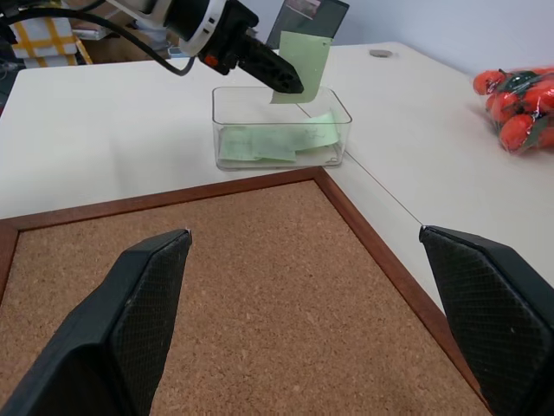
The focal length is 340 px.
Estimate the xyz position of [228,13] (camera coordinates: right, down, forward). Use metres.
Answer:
(-0.037, -0.168, 0.292)

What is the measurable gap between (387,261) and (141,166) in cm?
26.5

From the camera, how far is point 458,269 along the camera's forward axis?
83 mm

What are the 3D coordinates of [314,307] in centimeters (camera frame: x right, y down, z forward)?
(2.9, 6.5, 22.6)

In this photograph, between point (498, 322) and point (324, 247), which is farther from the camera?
point (324, 247)

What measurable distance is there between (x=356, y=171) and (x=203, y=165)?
167 mm

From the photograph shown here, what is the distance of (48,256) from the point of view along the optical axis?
246 mm

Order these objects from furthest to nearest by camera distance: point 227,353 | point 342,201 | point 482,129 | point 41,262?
point 482,129 → point 342,201 → point 41,262 → point 227,353

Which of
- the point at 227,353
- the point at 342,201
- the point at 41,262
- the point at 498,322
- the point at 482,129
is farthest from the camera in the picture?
the point at 482,129

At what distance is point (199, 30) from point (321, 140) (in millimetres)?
165

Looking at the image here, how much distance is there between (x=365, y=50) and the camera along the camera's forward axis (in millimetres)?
743

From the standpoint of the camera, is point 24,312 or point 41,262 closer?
point 24,312

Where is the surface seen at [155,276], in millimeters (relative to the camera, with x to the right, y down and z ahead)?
(-25, 15, 74)

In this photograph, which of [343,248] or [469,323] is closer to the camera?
[469,323]

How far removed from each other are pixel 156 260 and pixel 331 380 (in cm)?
15.5

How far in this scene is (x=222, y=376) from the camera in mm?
188

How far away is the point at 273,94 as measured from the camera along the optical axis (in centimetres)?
36.5

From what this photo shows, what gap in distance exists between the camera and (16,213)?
29.5 cm

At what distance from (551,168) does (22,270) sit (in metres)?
0.546

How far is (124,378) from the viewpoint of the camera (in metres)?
0.060

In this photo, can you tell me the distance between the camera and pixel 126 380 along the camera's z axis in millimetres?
61

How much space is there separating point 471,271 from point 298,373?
14.3cm

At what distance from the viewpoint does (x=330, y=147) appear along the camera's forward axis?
39.5 centimetres
